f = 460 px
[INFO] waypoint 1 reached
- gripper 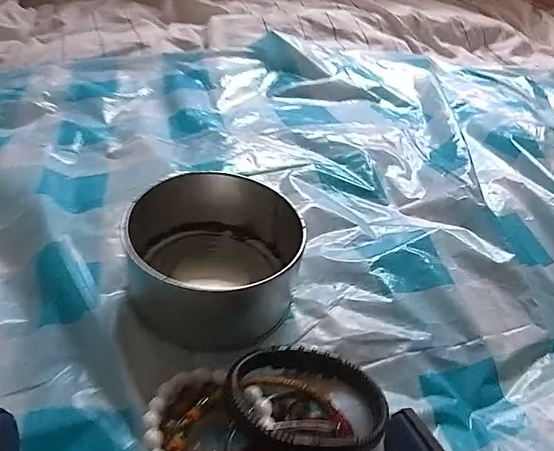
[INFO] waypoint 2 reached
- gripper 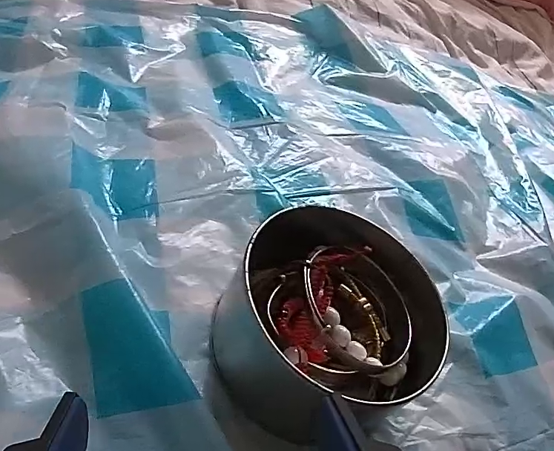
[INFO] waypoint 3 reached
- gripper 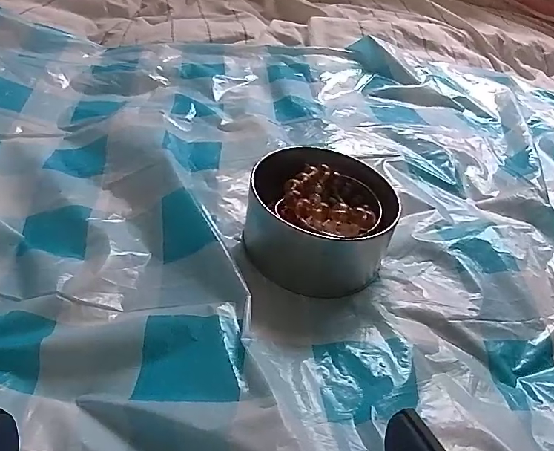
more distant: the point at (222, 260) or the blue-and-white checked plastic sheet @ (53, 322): the point at (222, 260)
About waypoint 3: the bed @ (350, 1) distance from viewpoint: 86.0 cm
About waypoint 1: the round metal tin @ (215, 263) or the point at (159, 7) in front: the round metal tin @ (215, 263)
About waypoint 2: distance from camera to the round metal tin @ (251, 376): 17.0 cm
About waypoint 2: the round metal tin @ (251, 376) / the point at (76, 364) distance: 7.3 cm
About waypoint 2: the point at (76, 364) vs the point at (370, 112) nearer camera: the point at (76, 364)
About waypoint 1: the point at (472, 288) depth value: 28.2 cm
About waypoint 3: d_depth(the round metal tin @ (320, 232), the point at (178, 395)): 7.1 cm
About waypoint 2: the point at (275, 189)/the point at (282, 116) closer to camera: the point at (275, 189)
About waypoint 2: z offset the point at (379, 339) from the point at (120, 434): 4.7 cm
